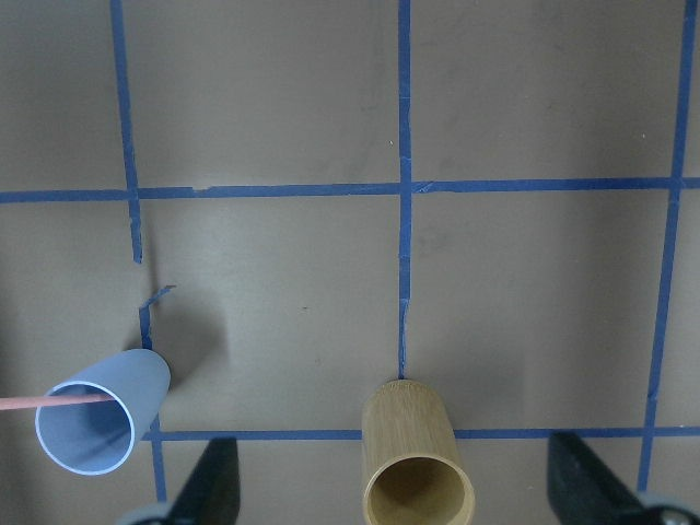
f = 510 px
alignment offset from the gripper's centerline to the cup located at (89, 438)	Left 238 mm, then down 117 mm.
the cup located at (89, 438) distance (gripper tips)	374 mm.
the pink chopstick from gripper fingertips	343 mm.
